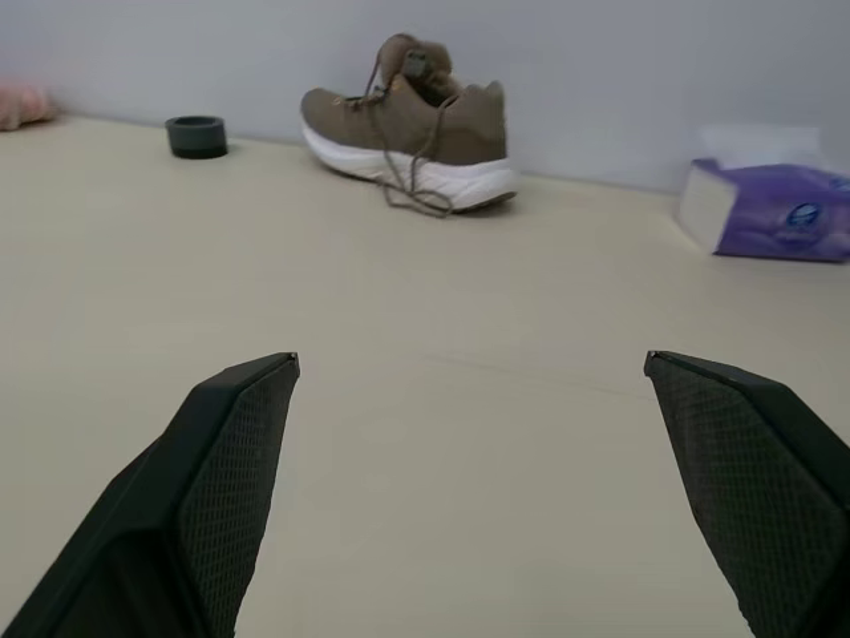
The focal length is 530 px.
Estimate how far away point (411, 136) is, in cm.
48.9
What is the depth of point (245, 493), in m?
0.075
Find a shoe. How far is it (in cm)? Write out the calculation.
Location: (423, 136)
Endpoints: (382, 188), (451, 77)
Apparent span = sqrt((451 - 382)**2 + (188 - 77)**2) = 131 px
Physical span ~ 12.6 cm
Depth = focal length * physical span / apparent span = 530 * 12.6 / 131 = 51.0 cm
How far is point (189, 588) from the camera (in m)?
0.060
